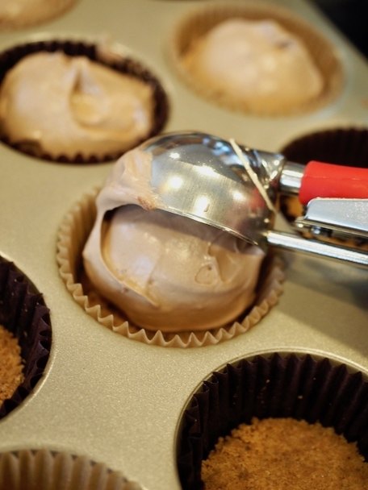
Q1. Compute the depth of the scooped mousse dollop at (165, 258) in camera coordinates.
A: 0.08 m
B: 0.12 m
C: 0.18 m
D: 0.27 m
A1. D

Q2. Length of the straight line joining the surface at (127, 367) and the scooped mousse dollop at (165, 258)?
A: 0.03 m
B: 0.06 m
A2. A

Q3. Distance, the surface at (261, 106) to the surface at (367, 360)?
A: 0.12 m
B: 0.02 m
C: 0.07 m
D: 0.04 m
A3. A

Q4. Range to the surface at (127, 367)?
A: 0.46 m
B: 0.26 m
A4. B

Q5. Work out how far the surface at (367, 360) is from the camera's viewpoint.
A: 0.47 m
B: 0.15 m
C: 0.83 m
D: 0.27 m
A5. D

Q6. What distance separates the surface at (261, 106) from the camera?
A: 0.22 m
B: 0.35 m
C: 0.57 m
D: 0.93 m
A6. B

Q7. At what distance from the camera does the surface at (320, 120) appear?
A: 0.35 m
B: 0.71 m
A7. A

